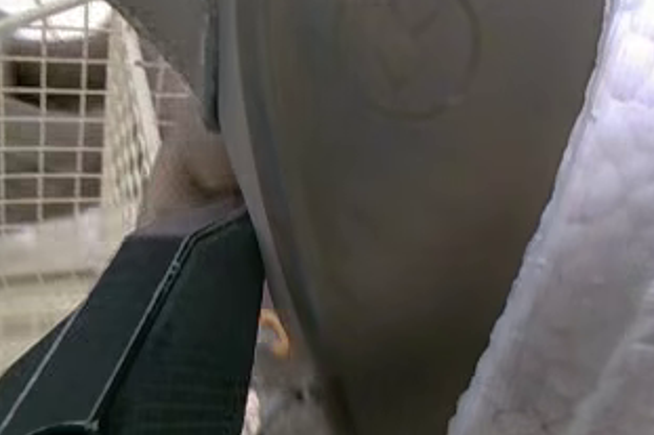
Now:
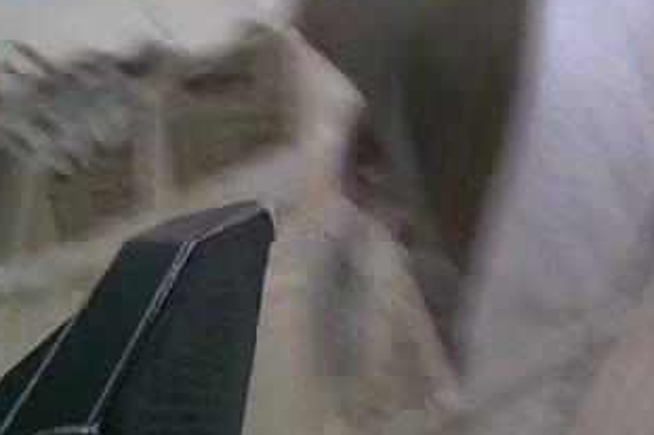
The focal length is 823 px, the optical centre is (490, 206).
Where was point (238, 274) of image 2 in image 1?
on the gripper
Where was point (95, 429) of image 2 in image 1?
on the gripper
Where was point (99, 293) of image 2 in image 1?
on the gripper
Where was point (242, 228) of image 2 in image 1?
on the gripper
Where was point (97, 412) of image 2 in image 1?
on the gripper
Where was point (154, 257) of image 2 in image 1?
on the gripper
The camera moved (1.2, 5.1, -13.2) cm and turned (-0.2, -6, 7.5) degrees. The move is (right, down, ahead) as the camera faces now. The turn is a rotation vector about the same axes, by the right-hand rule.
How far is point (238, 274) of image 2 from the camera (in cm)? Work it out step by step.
Match in image 1: it moves with the camera, so can't triangulate
Depth by eye ≈ 8.9 cm
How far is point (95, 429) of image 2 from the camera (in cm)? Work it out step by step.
Match in image 1: it moves with the camera, so can't triangulate
Depth by eye ≈ 6.0 cm
